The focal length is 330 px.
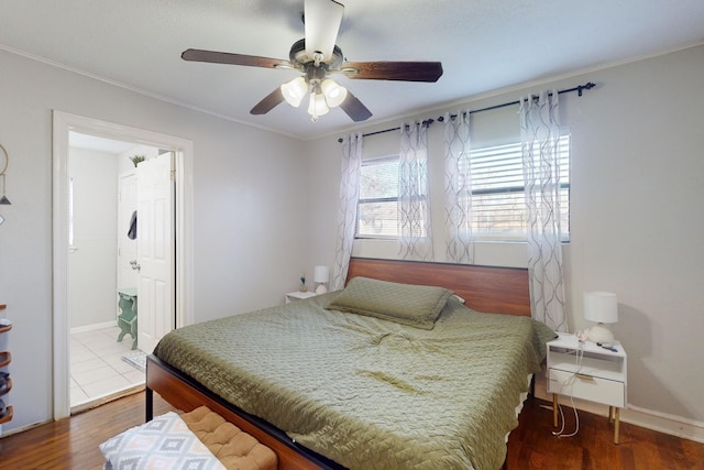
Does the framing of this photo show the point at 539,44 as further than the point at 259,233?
No

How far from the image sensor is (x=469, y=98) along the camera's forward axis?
9.62 feet

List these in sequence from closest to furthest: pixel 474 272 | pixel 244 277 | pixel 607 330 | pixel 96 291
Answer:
pixel 607 330
pixel 474 272
pixel 244 277
pixel 96 291

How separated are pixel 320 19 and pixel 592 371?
261cm

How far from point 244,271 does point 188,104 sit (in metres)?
1.72

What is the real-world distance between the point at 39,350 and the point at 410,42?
127 inches

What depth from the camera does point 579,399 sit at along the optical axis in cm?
231

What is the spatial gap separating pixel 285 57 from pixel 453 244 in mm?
2045

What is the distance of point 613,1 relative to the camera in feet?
5.57

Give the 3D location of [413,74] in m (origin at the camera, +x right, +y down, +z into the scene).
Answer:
(0.31, -0.81, 1.65)

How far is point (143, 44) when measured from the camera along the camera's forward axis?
2.07m

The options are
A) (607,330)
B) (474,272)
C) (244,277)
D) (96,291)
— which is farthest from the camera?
(96,291)

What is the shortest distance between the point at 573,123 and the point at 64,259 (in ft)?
12.8

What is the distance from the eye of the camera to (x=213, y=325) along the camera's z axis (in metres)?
2.29

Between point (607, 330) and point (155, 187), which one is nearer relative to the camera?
point (607, 330)

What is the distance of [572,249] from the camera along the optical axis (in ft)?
8.20

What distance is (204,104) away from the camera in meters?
3.03

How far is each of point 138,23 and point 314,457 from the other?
2.39m

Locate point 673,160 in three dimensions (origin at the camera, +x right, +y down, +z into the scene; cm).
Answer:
(213, -49, 217)

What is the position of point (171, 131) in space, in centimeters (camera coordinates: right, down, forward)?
(-162, -92, 293)

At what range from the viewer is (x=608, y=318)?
209 cm

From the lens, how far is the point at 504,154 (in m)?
2.81
